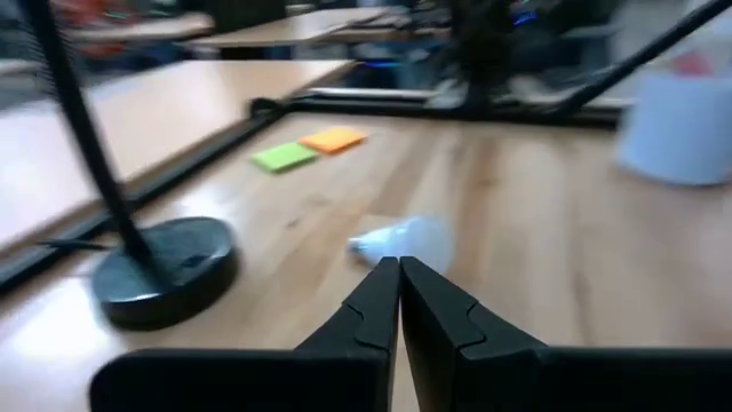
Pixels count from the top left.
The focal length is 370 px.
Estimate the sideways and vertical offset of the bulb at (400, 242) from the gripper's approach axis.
Move the gripper 0.8 in right and 3.8 in down.
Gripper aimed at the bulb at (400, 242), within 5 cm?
no
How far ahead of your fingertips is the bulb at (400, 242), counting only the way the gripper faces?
8.9 in ahead.
